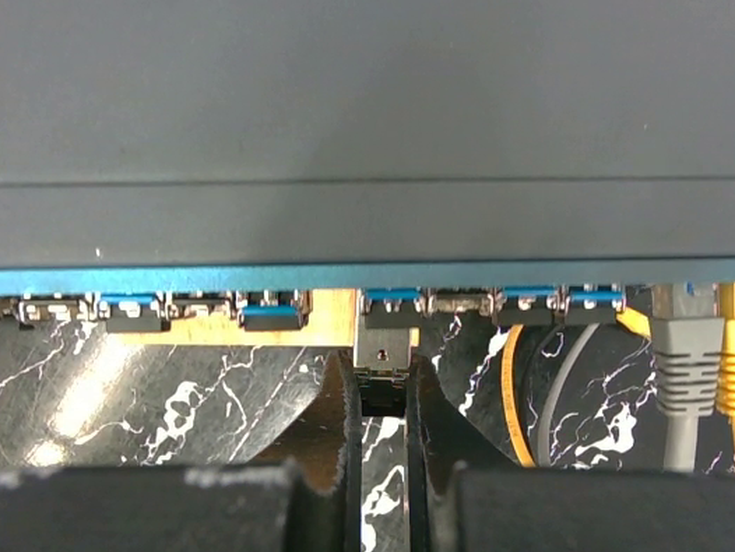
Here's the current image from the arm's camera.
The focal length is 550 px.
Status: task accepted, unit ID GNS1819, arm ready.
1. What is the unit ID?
The unit ID is GNS1819.
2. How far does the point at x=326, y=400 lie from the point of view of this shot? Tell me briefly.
Roughly 108 millimetres from the viewpoint.
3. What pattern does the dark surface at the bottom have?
It has white, marble-like veins running across it.
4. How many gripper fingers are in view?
There are two gripper fingers in view.
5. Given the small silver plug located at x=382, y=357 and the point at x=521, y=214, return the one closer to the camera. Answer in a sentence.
The point at x=521, y=214 is closer.
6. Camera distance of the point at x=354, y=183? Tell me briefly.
Somewhere near 106 millimetres.
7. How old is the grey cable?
I can't tell the grey cable's age from the photo.
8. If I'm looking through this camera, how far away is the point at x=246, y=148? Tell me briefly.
106 millimetres or so.
